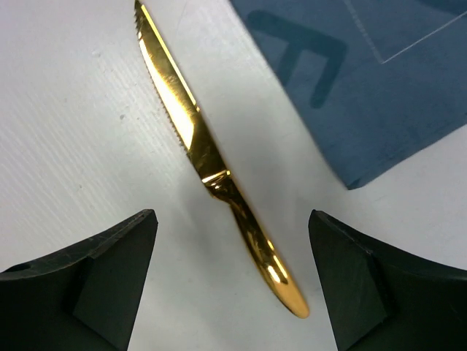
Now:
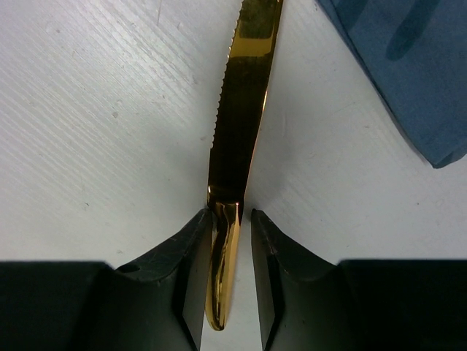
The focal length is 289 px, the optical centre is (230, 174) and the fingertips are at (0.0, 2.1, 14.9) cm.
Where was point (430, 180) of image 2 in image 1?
[347, 199]
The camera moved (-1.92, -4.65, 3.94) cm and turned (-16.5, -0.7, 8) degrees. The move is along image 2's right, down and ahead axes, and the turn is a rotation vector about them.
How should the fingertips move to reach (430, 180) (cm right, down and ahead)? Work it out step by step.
In image 1: (347, 199)
Lens distortion: small
With the camera's turn undone = (347, 199) rotated by (16.5, 0.7, -8) degrees = (351, 98)
Disparity in y = 98 − 180 = -82 px
Pixels from centre = 98 − 174 = -76 px
Depth = (focal length × move down − pixels from centre × move ahead) ÷ disparity = (289 × (-4.65) − (-76) × 3.94) ÷ (-82) = (-1343.85 − (-299.44)) ÷ (-82) = -1044.41 ÷ (-82) = 12.7 cm
Right of the camera = (x − centre x) × depth ÷ focal length = (430 − 230) × 12.7 ÷ 289 = 8.8 cm
Down from the camera = (y − centre y) × depth ÷ focal length = (180 − 174) × 12.7 ÷ 289 = 0.3 cm
Offset = (right, down, depth) − fingertips = (8.8, 0.3, 12.7) − (0.0, 2.1, 14.9) = (8.8, -1.8, -2.2) cm
Would closing now pinch that exact spot? no
